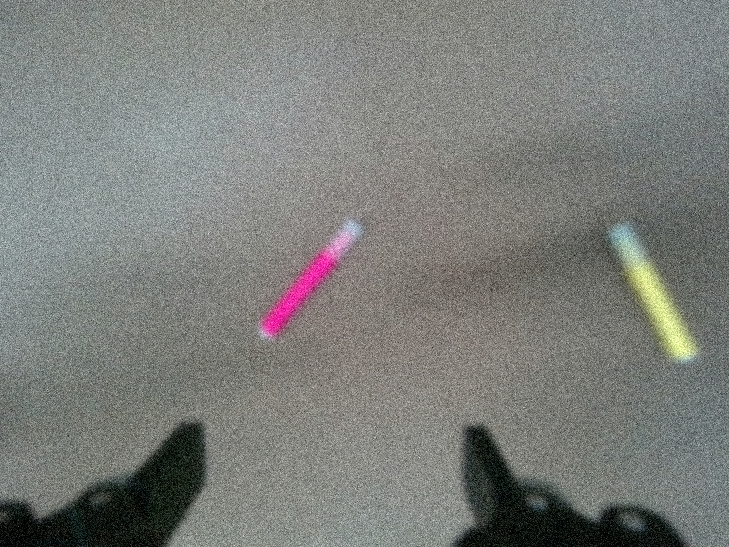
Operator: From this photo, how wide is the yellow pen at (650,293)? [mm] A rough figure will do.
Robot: 25 mm
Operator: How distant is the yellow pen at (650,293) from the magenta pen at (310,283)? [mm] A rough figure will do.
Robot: 281 mm
